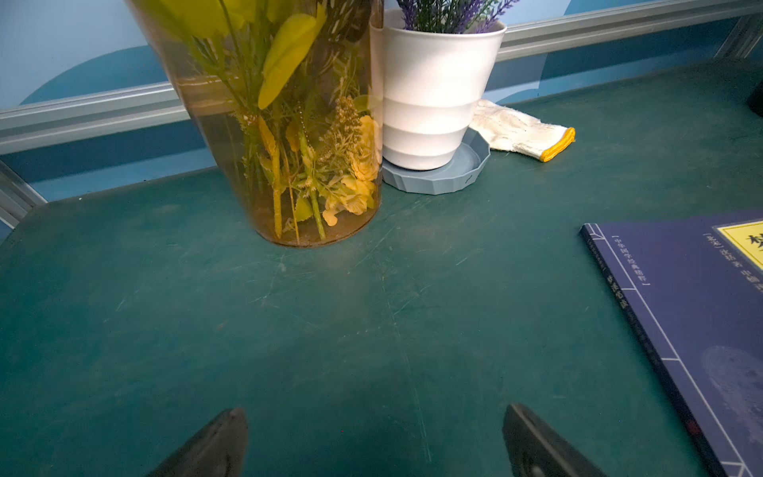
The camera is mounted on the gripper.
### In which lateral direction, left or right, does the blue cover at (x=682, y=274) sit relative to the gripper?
Right, as far as I can tell.

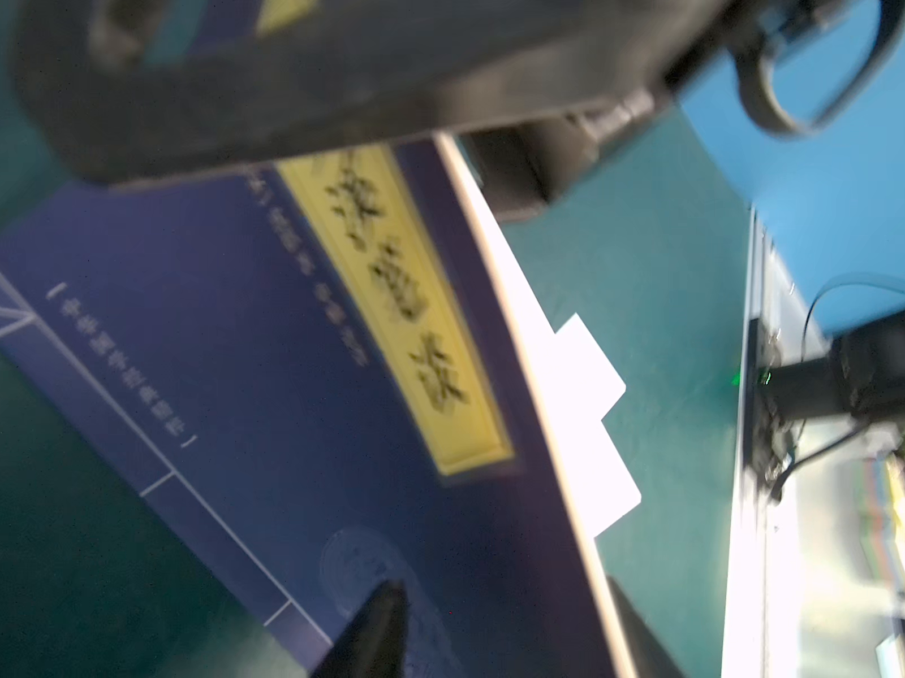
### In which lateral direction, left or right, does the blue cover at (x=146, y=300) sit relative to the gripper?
Left, as far as I can tell.

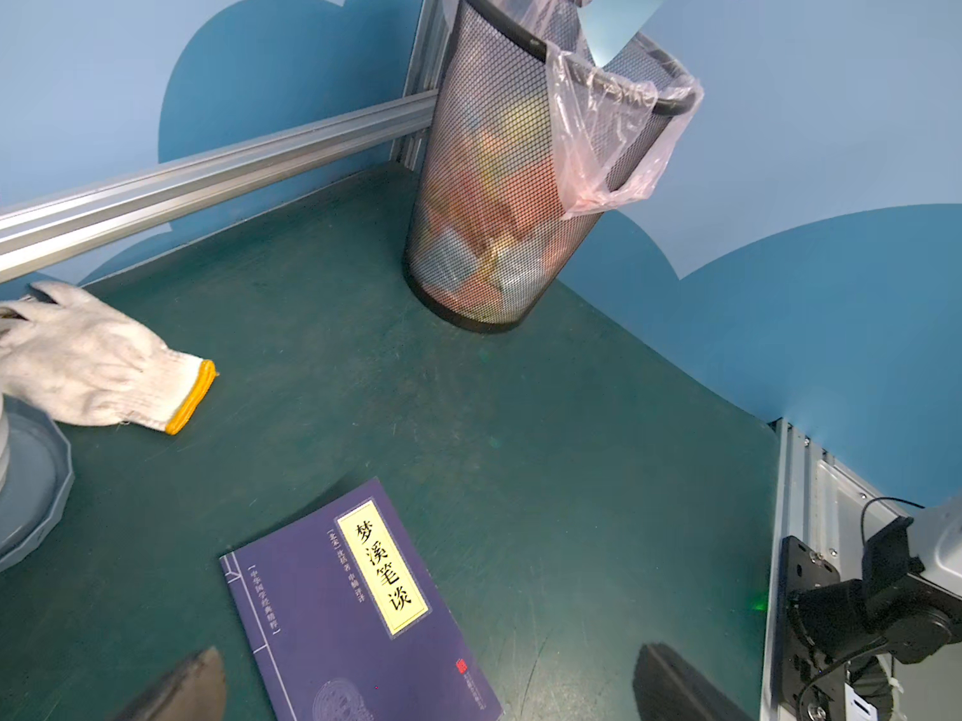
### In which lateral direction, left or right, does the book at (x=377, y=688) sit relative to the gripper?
Left, as far as I can tell.

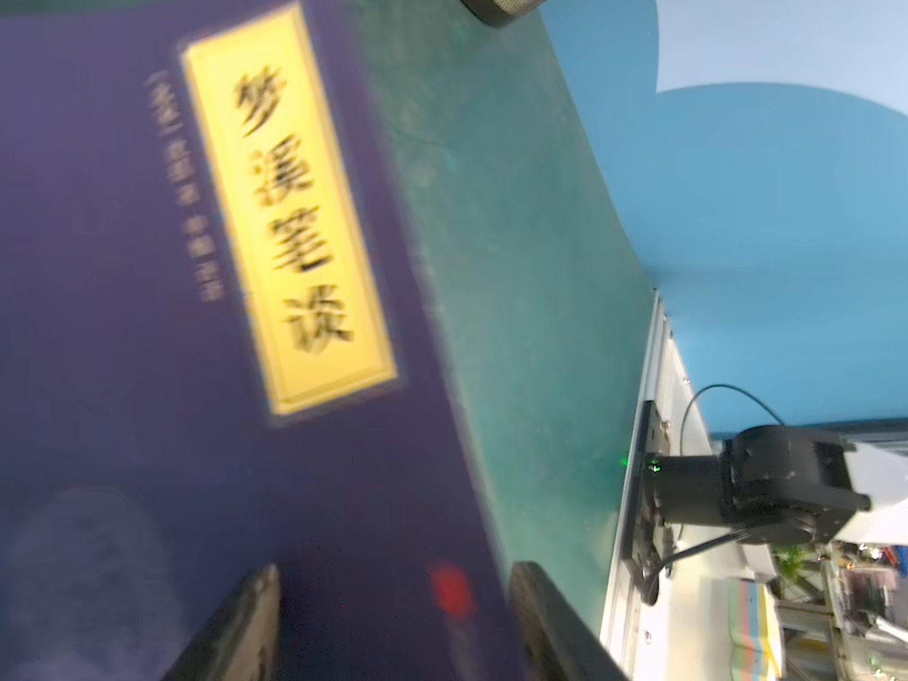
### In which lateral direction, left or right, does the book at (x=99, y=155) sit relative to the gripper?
Left, as far as I can tell.

